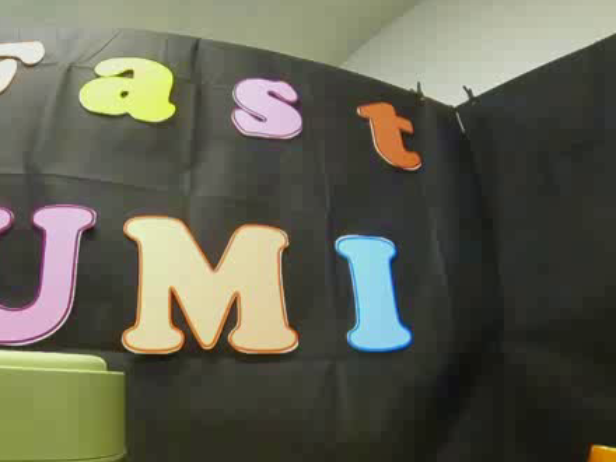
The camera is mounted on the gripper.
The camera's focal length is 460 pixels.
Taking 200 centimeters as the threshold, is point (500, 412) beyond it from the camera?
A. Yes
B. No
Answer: B
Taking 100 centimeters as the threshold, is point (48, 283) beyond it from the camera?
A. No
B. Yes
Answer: A
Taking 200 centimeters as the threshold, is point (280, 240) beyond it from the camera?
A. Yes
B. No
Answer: B
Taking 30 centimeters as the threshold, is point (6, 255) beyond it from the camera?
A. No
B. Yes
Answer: B
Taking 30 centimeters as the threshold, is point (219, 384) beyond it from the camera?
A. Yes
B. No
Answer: A
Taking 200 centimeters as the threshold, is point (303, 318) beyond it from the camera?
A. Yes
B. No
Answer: B
